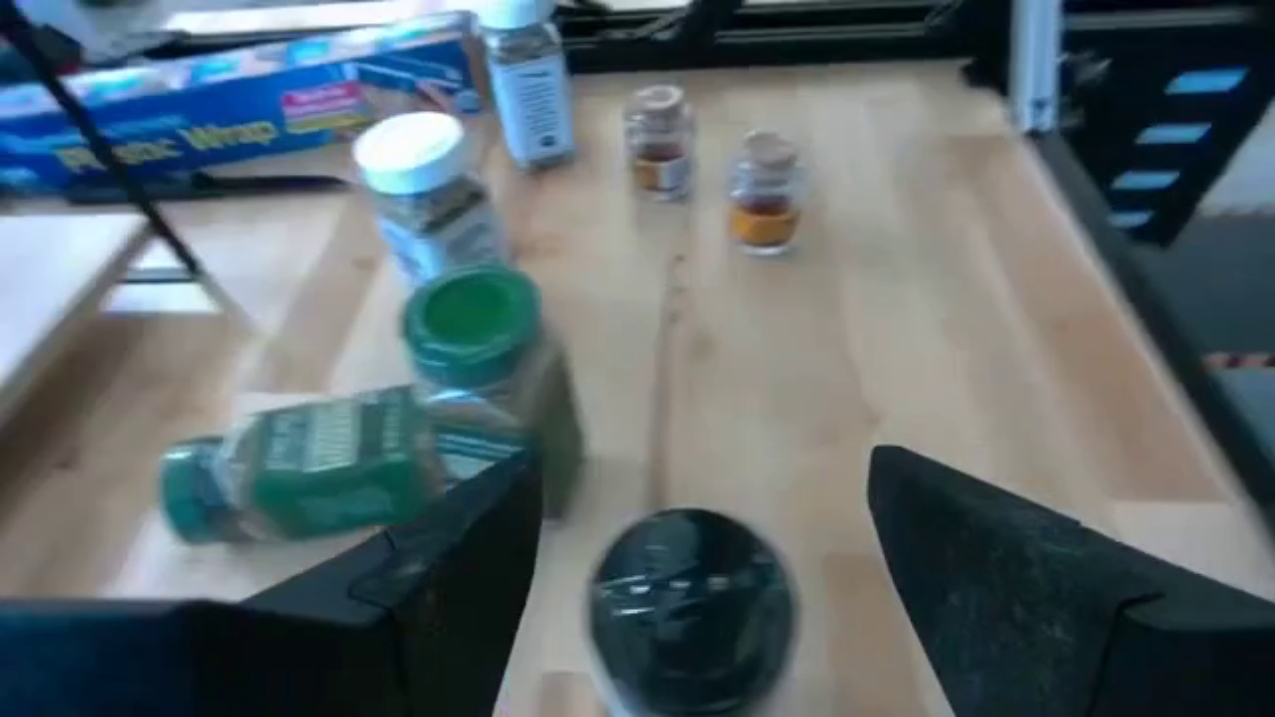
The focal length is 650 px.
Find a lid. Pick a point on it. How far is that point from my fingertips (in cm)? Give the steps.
Where the fingertips would meet: pixel (701, 476), depth ≈ 11.0 cm
Lid: pixel (409, 150), depth ≈ 26.5 cm
Ahead = object depth - fingertip depth = 26.5 - 11.0 = 15.5 cm
Right of the fingertips ≈ -10.6 cm
Down from the fingertips ≈ -10.7 cm
Total distance = √(ahead² + right² + down²) = √(15.5² + (-10.6)² + (-10.7)²) = 21.6 cm
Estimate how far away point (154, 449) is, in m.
0.309
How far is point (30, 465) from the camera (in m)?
0.308
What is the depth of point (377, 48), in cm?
45.2
